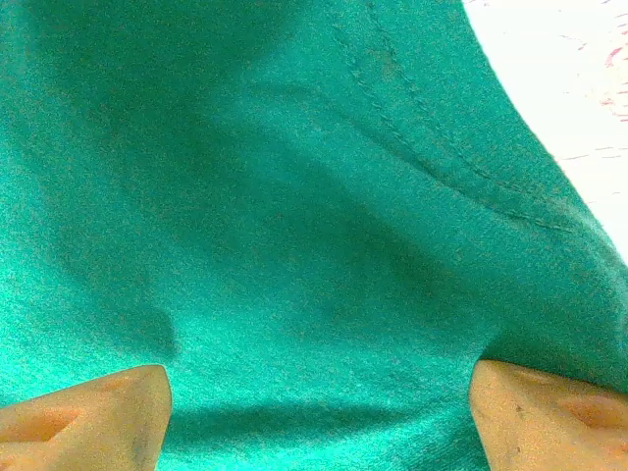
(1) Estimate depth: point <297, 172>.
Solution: Depth: 8.7 cm.
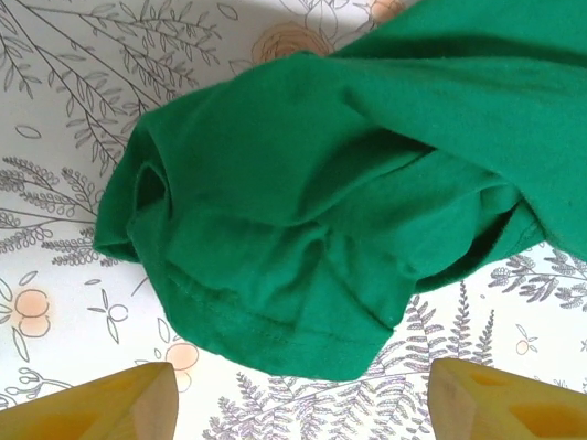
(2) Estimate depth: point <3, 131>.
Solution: Depth: 15.0 cm.
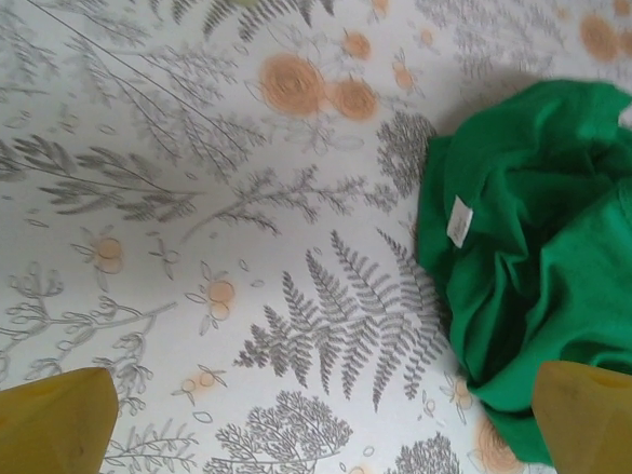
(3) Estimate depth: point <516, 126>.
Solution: Depth: 22.7 cm.
